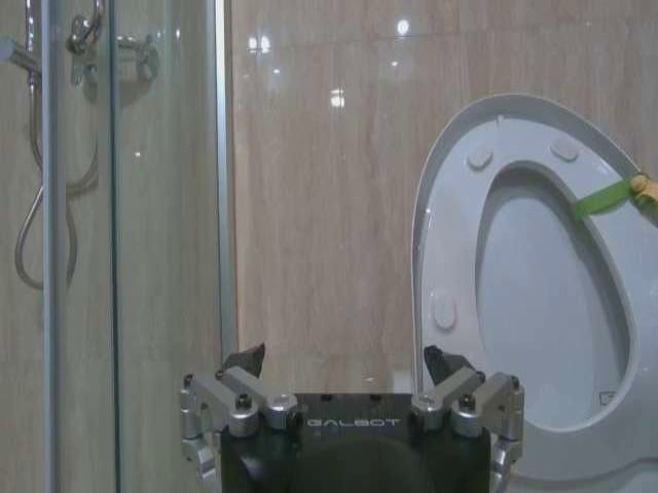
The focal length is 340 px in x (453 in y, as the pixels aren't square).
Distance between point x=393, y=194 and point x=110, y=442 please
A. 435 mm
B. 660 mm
B
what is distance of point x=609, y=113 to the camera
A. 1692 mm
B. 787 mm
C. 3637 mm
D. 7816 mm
B
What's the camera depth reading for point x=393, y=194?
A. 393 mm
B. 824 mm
B
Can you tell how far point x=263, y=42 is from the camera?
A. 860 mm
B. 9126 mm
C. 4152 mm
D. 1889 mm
A
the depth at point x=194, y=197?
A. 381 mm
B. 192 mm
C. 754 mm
C
